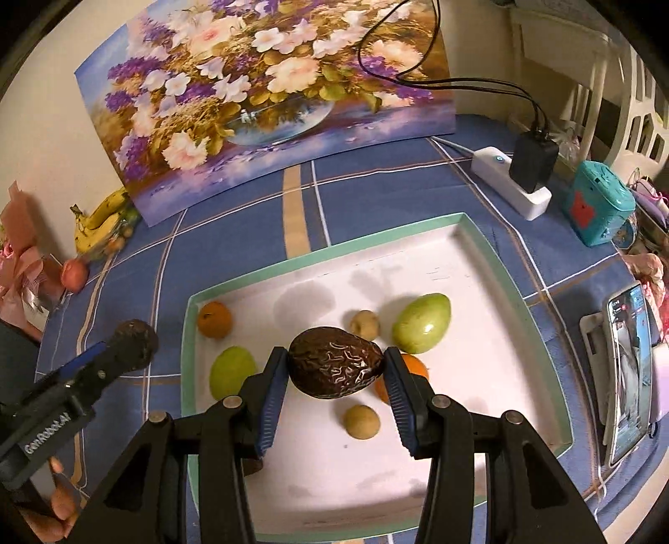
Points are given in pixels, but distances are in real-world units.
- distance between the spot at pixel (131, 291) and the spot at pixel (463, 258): 44.9 cm
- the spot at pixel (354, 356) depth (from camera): 10.8 cm
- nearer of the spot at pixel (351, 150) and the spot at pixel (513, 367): the spot at pixel (513, 367)
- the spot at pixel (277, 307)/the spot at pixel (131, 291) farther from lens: the spot at pixel (131, 291)
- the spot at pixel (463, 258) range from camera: 22.4 cm
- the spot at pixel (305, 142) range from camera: 34.2 cm
